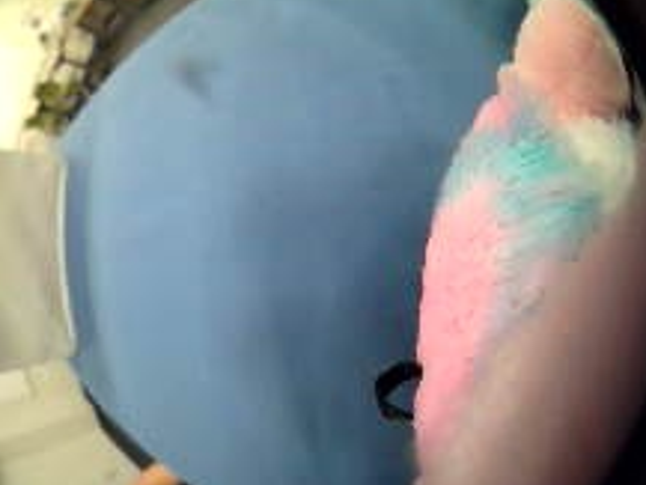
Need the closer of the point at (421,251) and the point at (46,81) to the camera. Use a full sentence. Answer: Of the point at (421,251) and the point at (46,81), nearest the camera position is the point at (421,251).
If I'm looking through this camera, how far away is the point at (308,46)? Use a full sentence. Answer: From where the picture was taken, the point at (308,46) is about 4.1 inches away.
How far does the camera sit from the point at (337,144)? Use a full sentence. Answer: The depth of the point at (337,144) is 4.2 inches.
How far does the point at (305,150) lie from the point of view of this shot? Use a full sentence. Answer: The distance between the lens and the point at (305,150) is 4.4 inches.
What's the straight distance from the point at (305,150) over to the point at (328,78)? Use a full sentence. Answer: The distance separating the point at (305,150) and the point at (328,78) is roughly 1.6 inches.
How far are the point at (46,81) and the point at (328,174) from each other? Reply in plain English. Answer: Straight-line distance, the point at (46,81) to the point at (328,174): 120.3 inches.
